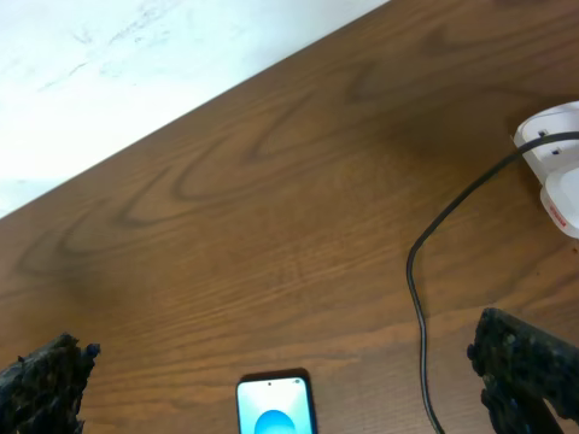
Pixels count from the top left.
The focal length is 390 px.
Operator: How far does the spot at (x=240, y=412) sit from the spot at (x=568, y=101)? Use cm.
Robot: approx. 41.0 centimeters
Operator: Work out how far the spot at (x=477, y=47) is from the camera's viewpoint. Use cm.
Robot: approx. 39.9 centimeters
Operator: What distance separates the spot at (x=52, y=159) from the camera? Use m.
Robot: approx. 0.513 meters
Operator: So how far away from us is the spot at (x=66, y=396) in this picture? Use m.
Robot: approx. 0.083 meters
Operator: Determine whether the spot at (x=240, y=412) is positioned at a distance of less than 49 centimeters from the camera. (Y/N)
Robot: Y
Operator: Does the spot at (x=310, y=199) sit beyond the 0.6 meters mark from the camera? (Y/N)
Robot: N
